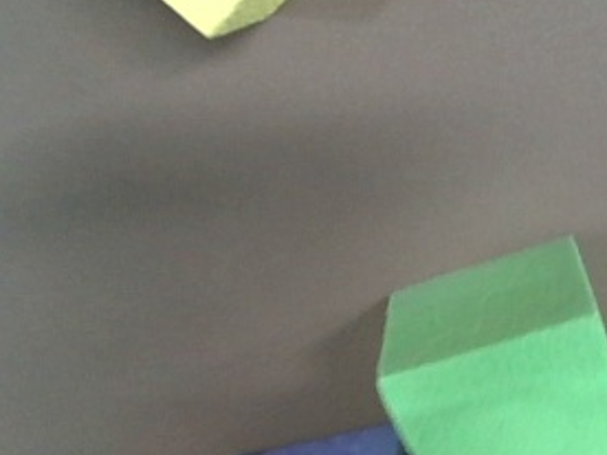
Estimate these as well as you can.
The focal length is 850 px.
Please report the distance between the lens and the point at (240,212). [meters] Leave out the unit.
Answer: 0.276
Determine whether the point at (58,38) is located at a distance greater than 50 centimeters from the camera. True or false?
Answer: False
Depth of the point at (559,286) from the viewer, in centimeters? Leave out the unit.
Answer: 22.2
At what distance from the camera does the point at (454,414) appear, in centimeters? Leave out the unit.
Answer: 21.3
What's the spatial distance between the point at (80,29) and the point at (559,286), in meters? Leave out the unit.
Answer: 0.160
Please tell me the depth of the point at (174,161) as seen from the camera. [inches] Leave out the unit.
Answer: 10.8
